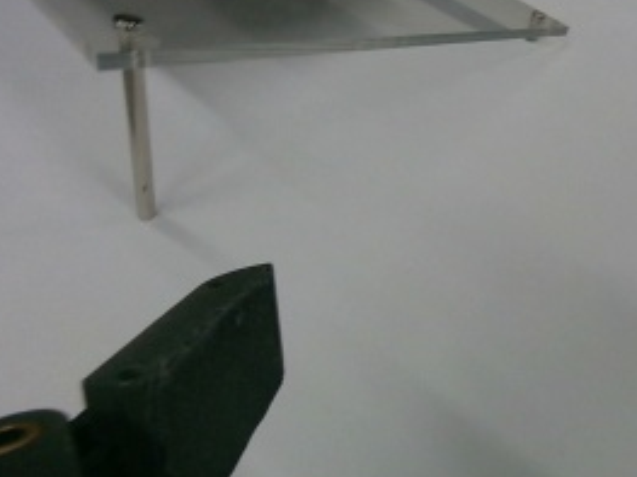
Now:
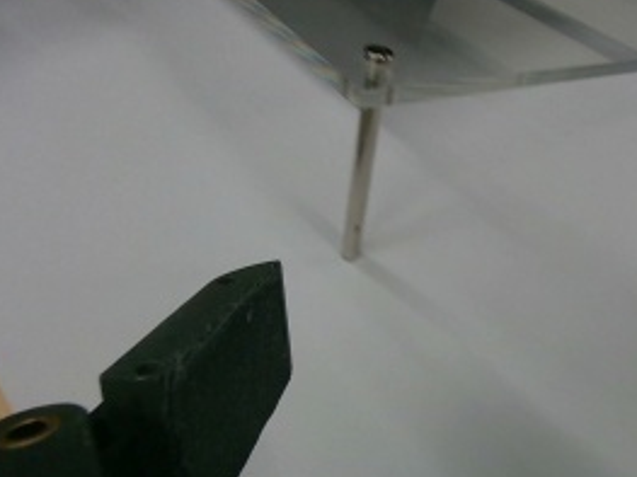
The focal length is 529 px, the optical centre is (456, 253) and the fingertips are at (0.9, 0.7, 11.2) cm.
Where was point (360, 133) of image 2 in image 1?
[127, 95]
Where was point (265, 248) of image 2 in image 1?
[57, 210]
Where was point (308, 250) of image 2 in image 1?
[102, 211]
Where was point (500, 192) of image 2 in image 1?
[298, 153]
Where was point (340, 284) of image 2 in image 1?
[137, 245]
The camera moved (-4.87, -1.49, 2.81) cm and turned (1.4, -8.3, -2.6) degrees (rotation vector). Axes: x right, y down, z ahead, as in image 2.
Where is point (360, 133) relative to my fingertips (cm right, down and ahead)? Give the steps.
In image 1: (127, 95)
Lens distortion: small
Corrected for the turn = (127, 95) rotated by (-1.4, 8.3, 2.6) degrees = (233, 108)
Shift in x = 233 - 360 = -127 px
Pixels from centre = 233 - 456 = -223 px
Depth = (focal length × move right - pixels from centre × move ahead) / shift = (529 × (-4.87) - (-223) × 2.81) / (-127) = (-2576.23 - (-626.63)) / (-127) = -1949.6 / (-127) = 15.4 cm
Right of the camera = (x - centre x) × depth / focal length = (360 - 456) × 15.4 / 529 = -2.8 cm
Down from the camera = (y - centre y) × depth / focal length = (133 - 253) × 15.4 / 529 = -3.5 cm
Offset = (right, down, depth) - fingertips = (-2.8, -3.5, 15.4) - (0.9, 0.7, 11.2) = (-3.7, -4.2, 4.2) cm
Between the fingers? no
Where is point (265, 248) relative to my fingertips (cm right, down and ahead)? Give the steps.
In image 1: (57, 210)
Lens distortion: small
Corrected for the turn = (57, 210) rotated by (-1.4, 8.3, 2.6) degrees = (168, 211)
Shift in x = 168 - 265 = -97 px
Pixels from centre = 168 - 456 = -288 px
Depth = (focal length × move right - pixels from centre × move ahead) / shift = (529 × (-4.87) - (-288) × 2.81) / (-97) = (-2576.23 - (-809.28)) / (-97) = -1766.95 / (-97) = 18.2 cm
Right of the camera = (x - centre x) × depth / focal length = (265 - 456) × 18.2 / 529 = -6.6 cm
Down from the camera = (y - centre y) × depth / focal length = (248 - 253) × 18.2 / 529 = -0.2 cm
Offset = (right, down, depth) - fingertips = (-6.6, -0.2, 18.2) - (0.9, 0.7, 11.2) = (-7.5, -0.9, 7.0) cm
Between the fingers? no
